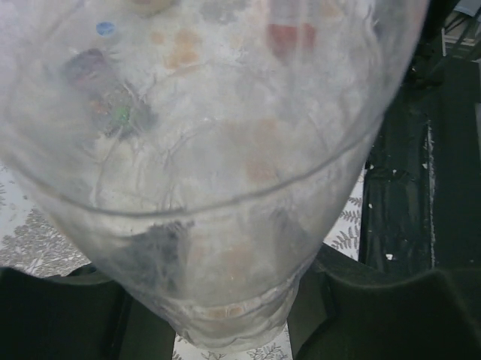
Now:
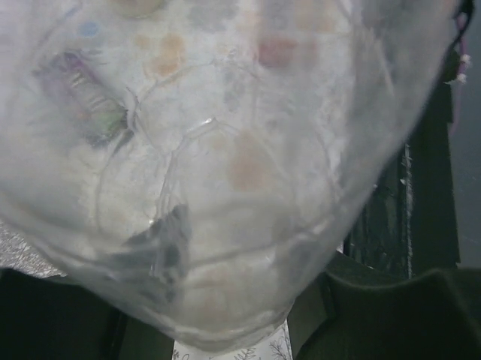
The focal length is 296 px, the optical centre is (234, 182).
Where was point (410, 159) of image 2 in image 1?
[432, 142]
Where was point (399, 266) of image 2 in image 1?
[421, 253]
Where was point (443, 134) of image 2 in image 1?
[469, 115]
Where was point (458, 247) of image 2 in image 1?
out of view
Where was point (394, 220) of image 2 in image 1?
[415, 206]
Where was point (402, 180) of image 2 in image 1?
[424, 164]
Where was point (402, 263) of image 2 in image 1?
[424, 250]
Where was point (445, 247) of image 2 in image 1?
[472, 233]
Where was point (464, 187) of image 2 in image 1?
out of view
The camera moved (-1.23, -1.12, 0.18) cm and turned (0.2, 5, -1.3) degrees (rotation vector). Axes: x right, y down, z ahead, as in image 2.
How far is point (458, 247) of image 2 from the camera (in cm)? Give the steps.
Same point in image 1: out of view, so can't triangulate
Estimated depth ≈ 31.0 cm
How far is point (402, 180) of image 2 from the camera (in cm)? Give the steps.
Same point in image 1: (424, 164)
Lens distortion: small
With the camera's turn undone = (424, 164) rotated by (-0.2, -5, 1.3) degrees = (390, 170)
Shift in x = 390 - 402 = -12 px
Pixels from centre = 390 - 234 = 156 px
Depth = (focal length · move right - pixels from centre · move ahead) / shift = (296 · (-1.23) - 156 · 0.18) / (-12) = (-364.08 - 28.08) / (-12) = -392.16 / (-12) = 32.7 cm
